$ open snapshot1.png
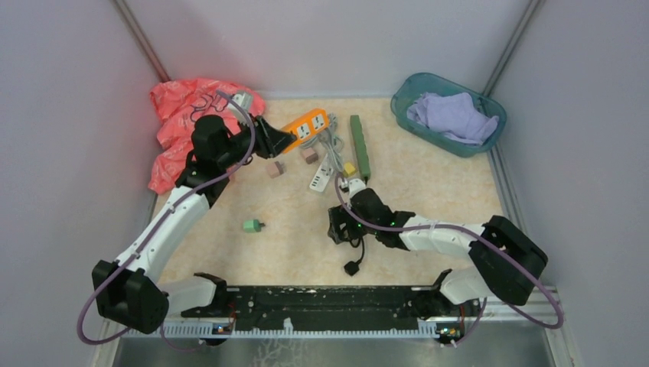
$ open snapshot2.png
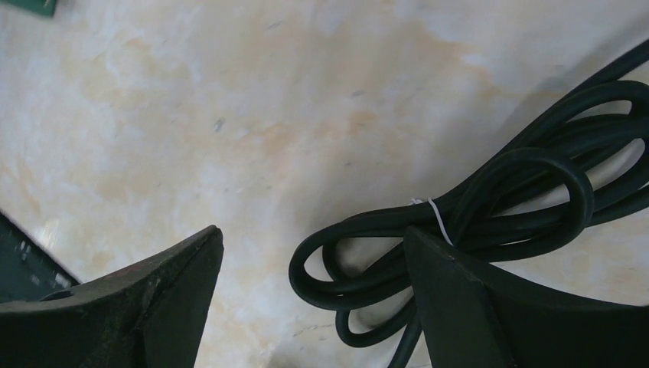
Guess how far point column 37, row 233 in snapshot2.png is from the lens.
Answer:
26.0 cm
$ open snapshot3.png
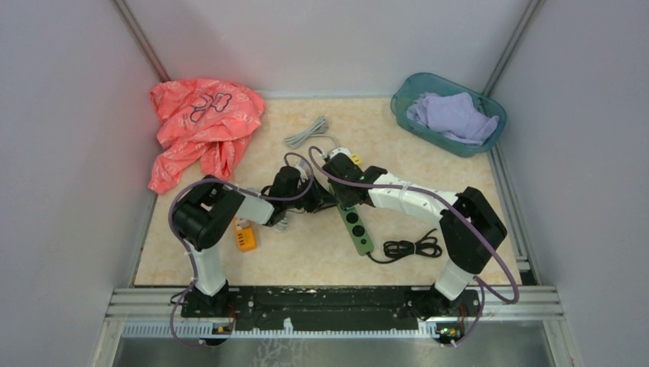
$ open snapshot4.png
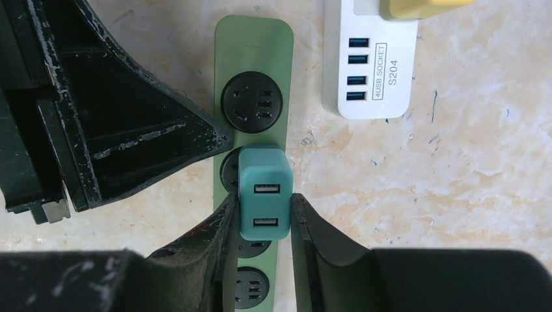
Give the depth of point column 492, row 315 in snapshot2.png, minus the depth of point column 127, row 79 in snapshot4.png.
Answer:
-3.7 cm
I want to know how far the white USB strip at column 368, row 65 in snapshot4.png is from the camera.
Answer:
16.9 cm
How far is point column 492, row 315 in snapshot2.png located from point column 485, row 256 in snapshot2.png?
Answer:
7.9 cm
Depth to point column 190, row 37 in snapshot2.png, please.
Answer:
19.7 cm
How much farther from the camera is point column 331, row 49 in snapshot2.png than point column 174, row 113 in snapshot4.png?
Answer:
3.6 cm
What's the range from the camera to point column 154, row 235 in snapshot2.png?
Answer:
22.2 cm
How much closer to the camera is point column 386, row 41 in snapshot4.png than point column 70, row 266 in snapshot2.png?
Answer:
8.5 cm
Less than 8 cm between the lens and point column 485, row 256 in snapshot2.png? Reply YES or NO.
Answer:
NO
